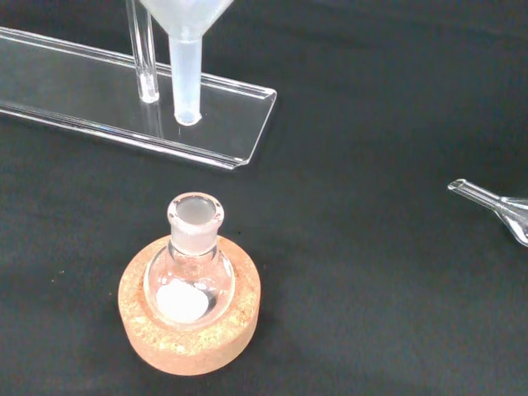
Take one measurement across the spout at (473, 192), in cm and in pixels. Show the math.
True size ≈ 3.9 cm
Endpoints: (452, 182), (501, 206)
Size in pixels = √((501 - 452)² + (206 - 182)²) = 55 px
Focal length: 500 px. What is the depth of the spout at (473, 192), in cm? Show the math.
Depth = focal length · true size / size in pixels = 500 · 3.9 / 55 = 35.5 cm
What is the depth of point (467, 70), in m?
0.497
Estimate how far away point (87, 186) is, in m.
0.364
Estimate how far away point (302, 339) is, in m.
0.299
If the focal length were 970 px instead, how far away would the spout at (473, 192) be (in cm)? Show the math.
Depth = focal length · true size / size in pixels = 970 · 3.9 / 55 = 68.8 cm
